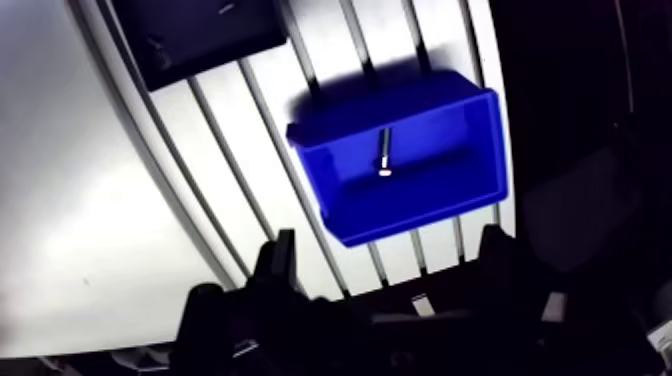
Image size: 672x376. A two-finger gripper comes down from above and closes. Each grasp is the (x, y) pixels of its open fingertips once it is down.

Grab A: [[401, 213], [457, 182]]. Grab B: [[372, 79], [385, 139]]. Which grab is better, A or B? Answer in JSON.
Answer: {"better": "B", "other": "too_narrow"}

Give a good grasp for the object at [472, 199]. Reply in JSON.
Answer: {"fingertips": [[365, 85], [395, 132]]}

